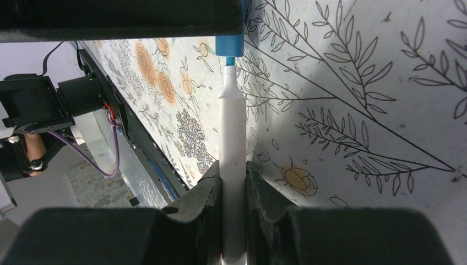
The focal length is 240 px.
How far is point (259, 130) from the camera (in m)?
0.129
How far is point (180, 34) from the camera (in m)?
0.089
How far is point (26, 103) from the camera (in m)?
0.343
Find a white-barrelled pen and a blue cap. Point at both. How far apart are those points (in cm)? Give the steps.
White-barrelled pen: pixel (232, 121), depth ~ 10.4 cm
Blue cap: pixel (229, 46), depth ~ 10.0 cm
Offset across the image ~ 3.1 cm
Depth offset = 10.4 - 10.0 = 0.4 cm
Straight-line distance = sqrt(offset across the image**2 + depth offset**2) = sqrt(3.1**2 + 0.4**2) = 3.1 cm
